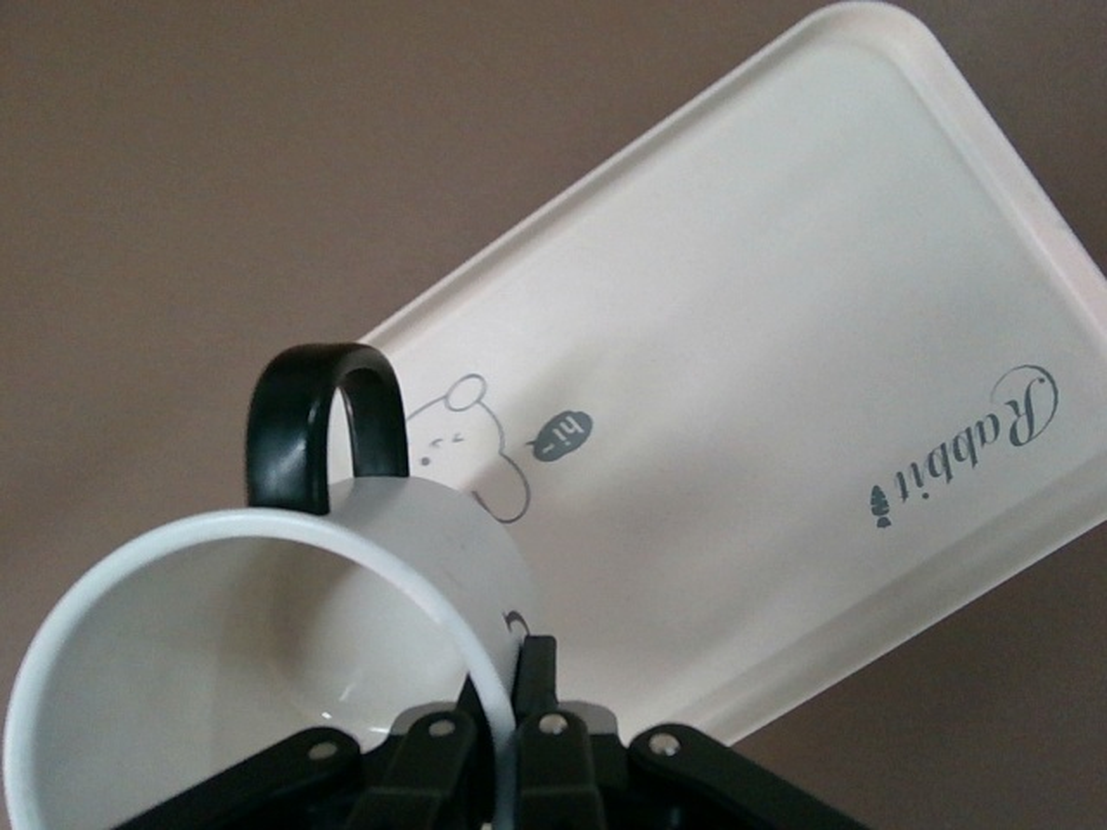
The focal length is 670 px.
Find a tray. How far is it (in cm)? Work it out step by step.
Position in the image: (770, 389)
Endpoints: (611, 160), (927, 624)
Apparent size = sqrt((927 - 611)^2 + (624 - 160)^2) = 561 px
True size: about 22.7 cm
Distance = focal length * true size / apparent size = 670 * 22.7 / 561 = 27.1 cm
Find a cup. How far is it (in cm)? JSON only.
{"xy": [339, 606], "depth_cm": 19.5}
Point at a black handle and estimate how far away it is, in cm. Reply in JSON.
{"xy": [298, 384], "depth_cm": 13.0}
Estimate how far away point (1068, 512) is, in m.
0.260
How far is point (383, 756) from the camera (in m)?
0.116
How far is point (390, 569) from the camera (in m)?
0.120
